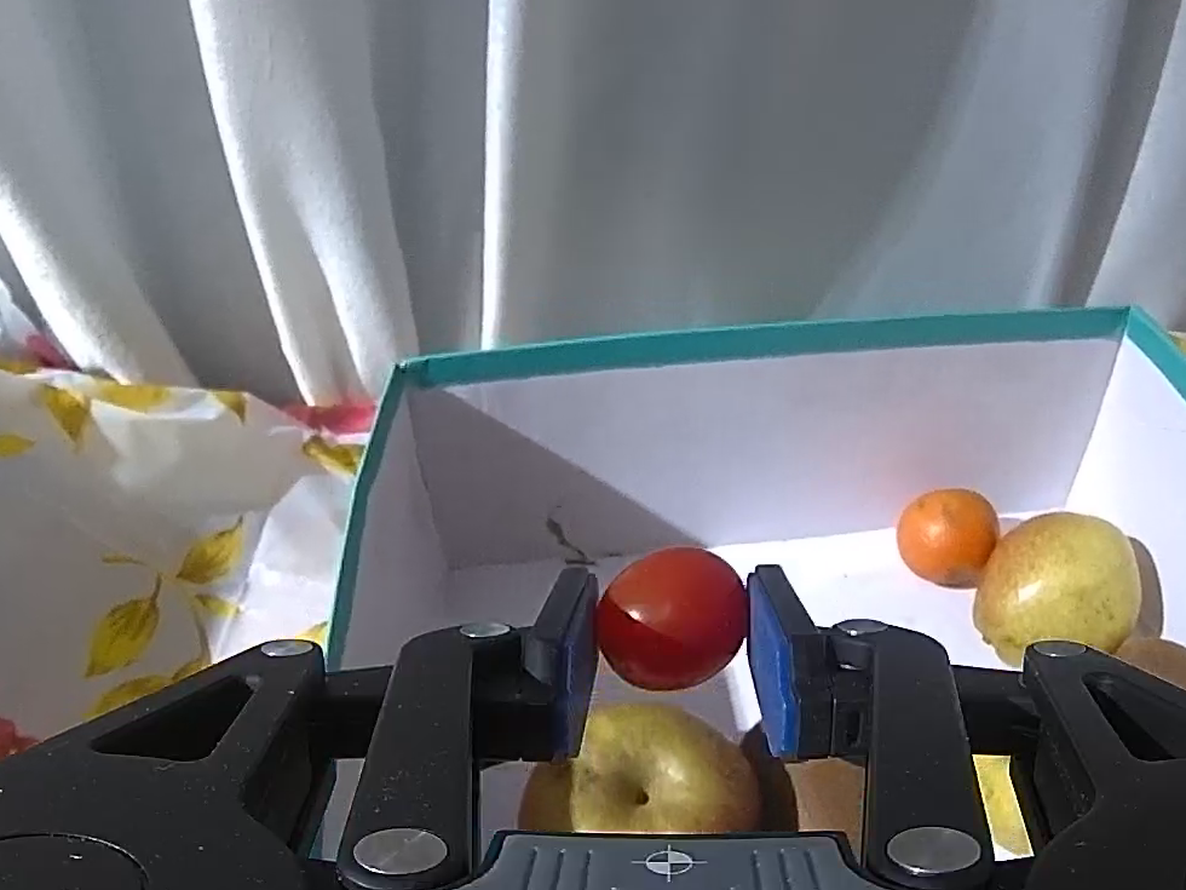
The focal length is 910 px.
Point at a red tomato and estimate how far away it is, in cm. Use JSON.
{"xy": [673, 616], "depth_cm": 13.6}
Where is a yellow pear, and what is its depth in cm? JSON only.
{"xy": [1063, 578], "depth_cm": 28.9}
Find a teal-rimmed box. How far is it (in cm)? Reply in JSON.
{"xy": [512, 458], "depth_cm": 33.6}
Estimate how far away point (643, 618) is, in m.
0.14
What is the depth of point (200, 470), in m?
0.36
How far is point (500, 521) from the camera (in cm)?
35.4
